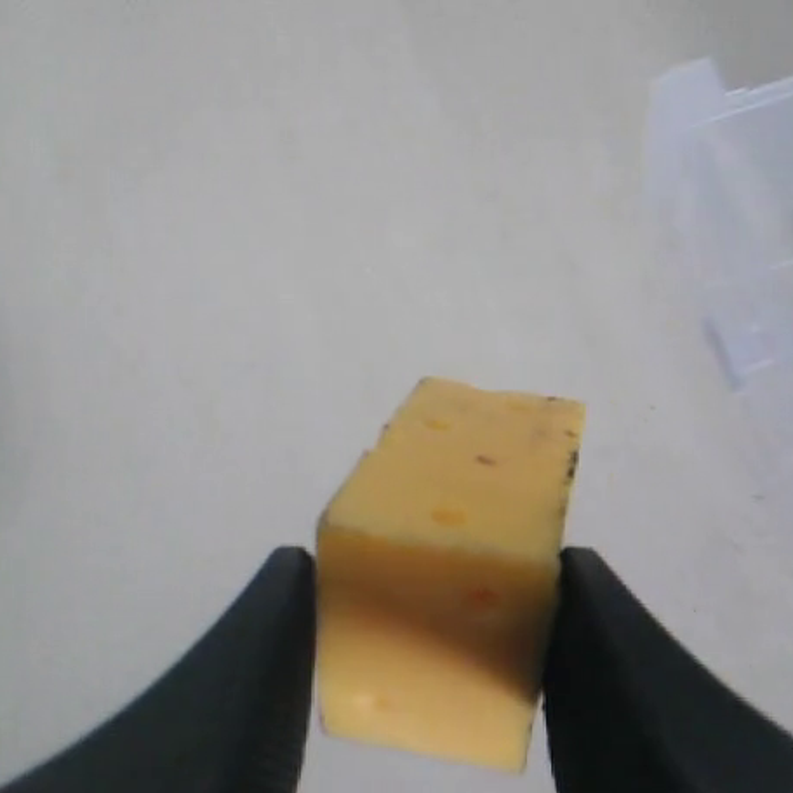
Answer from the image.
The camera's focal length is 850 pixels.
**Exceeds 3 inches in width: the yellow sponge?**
No.

